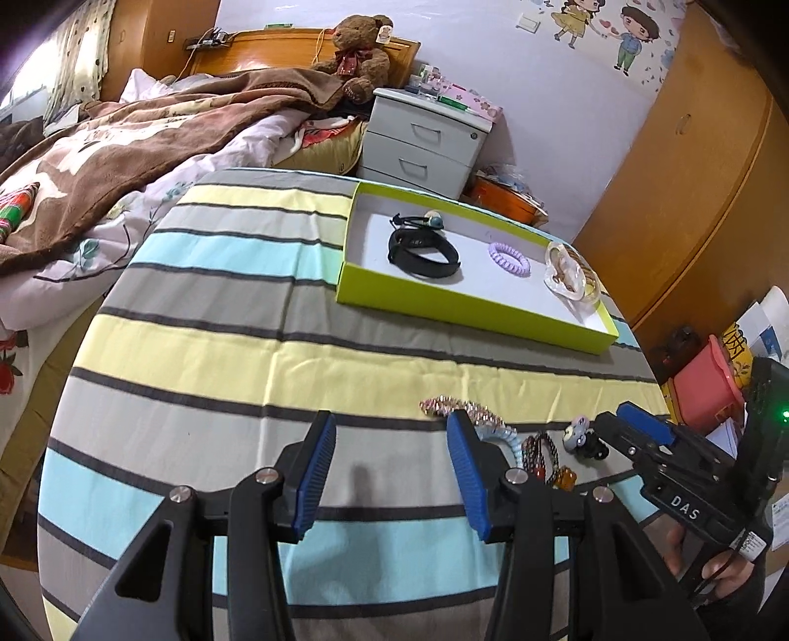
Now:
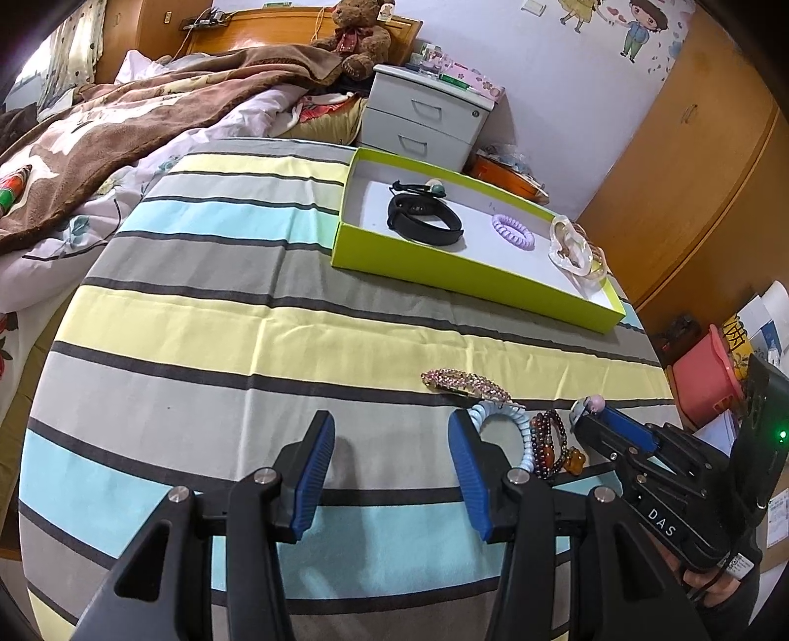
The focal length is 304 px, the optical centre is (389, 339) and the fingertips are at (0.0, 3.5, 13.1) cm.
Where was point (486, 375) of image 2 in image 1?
[480, 401]
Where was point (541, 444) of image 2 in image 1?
[532, 465]
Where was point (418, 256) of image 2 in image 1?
[417, 292]
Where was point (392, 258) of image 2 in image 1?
[393, 294]
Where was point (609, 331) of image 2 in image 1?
[603, 351]
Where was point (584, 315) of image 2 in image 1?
[578, 339]
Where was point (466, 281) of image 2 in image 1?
[463, 313]
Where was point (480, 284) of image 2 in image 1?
[476, 315]
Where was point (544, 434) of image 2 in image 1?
[535, 455]
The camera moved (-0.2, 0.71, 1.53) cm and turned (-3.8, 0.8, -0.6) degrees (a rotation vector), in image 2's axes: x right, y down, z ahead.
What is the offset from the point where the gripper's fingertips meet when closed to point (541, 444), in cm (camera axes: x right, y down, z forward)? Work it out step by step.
In image 1: (532, 465)
Lens distortion: large, but it mostly cancels out here
Corrected for the turn = (532, 465) rotated by (3.8, -0.8, 0.6) degrees = (522, 443)
Shift in x = 522 − 541 = -19 px
Pixels from centre = 522 − 389 = 133 px
Depth = (focal length × move right − pixels from centre × move ahead) / shift = (304 × (-0.2) − 133 × 1.53) / (-19) = (-60.8 − 203.49) / (-19) = -264.29 / (-19) = 13.9 cm
Right of the camera ≈ 8.0 cm
Down from the camera ≈ 5.5 cm
From the fingertips = (right, down, depth) − fingertips = (8.0, 5.5, 13.9) − (0.0, 3.5, 13.1) = (8.0, 2.0, 0.8) cm
Would the fingertips close on that exact spot? no
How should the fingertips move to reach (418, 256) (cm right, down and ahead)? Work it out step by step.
In image 1: (417, 292)
Lens distortion: too large to triangulate
Depth ≈ 18.4 cm
Right of the camera ≈ 1.8 cm
Down from the camera ≈ -5.2 cm
From the fingertips = (right, down, depth) − fingertips = (1.8, -5.2, 18.4) − (0.0, 3.5, 13.1) = (1.8, -8.7, 5.3) cm
Would the fingertips close on that exact spot? no
